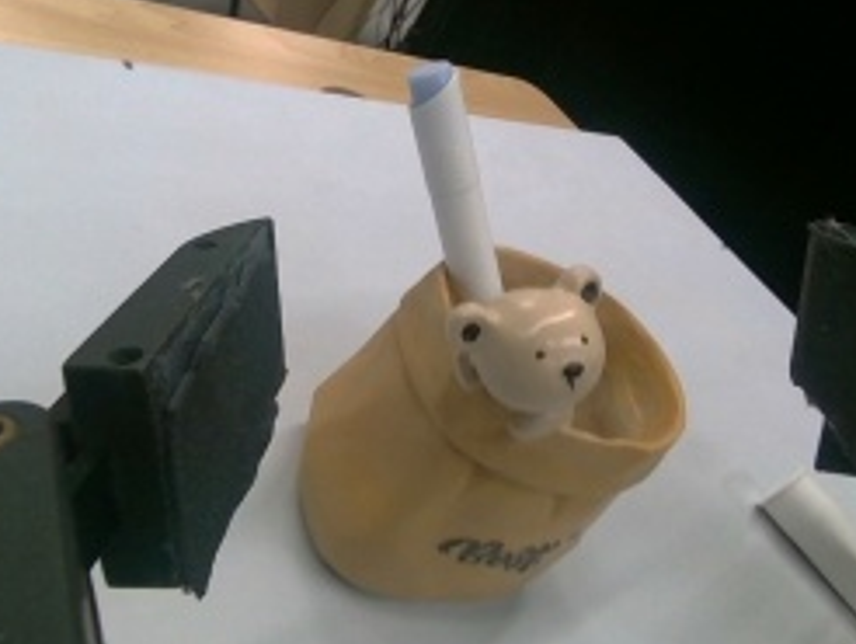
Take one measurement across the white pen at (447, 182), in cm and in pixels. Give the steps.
Physical size: about 1.3 cm
Edge pixels: (425, 187), (479, 176)
Apparent size = sqrt((479 - 425)^2 + (187 - 176)^2) = 55 px
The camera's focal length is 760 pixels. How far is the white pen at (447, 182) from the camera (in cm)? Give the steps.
Depth = focal length * physical size / apparent size = 760 * 1.3 / 55 = 18.0 cm
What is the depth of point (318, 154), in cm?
35.4
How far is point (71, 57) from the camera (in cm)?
31.1
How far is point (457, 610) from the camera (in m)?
0.212
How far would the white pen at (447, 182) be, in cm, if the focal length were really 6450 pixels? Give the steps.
Depth = focal length * physical size / apparent size = 6450 * 1.3 / 55 = 152.5 cm
